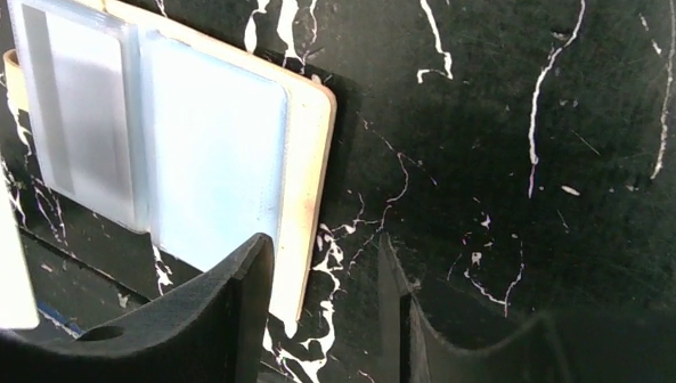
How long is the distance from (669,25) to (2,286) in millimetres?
199

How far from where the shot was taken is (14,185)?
29.6cm

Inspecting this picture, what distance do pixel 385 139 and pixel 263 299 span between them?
2.31 inches

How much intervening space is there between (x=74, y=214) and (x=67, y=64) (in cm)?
10.7

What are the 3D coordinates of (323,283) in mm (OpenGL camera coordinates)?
(-6, -35, -192)

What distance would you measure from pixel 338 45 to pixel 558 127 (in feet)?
0.213

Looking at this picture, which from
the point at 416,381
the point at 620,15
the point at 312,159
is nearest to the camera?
the point at 416,381

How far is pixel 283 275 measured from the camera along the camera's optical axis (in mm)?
191

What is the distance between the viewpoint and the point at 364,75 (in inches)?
5.66

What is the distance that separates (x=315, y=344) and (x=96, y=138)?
0.126 meters

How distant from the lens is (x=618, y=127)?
115 millimetres

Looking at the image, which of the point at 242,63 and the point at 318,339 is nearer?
the point at 242,63

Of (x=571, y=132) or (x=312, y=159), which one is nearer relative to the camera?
(x=571, y=132)

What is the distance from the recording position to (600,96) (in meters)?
0.114

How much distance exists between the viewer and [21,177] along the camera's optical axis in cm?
28.6

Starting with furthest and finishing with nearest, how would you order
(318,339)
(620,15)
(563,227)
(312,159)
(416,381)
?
1. (318,339)
2. (312,159)
3. (563,227)
4. (620,15)
5. (416,381)

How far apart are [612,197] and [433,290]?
0.194 ft

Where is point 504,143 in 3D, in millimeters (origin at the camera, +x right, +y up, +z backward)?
(44, 13, -131)

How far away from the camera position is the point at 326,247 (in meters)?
0.182

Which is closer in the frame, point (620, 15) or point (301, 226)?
point (620, 15)

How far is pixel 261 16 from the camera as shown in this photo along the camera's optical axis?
0.153m

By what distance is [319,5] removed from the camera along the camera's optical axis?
14.1 centimetres

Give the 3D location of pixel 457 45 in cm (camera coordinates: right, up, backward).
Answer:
(3.1, 3.8, -12.6)
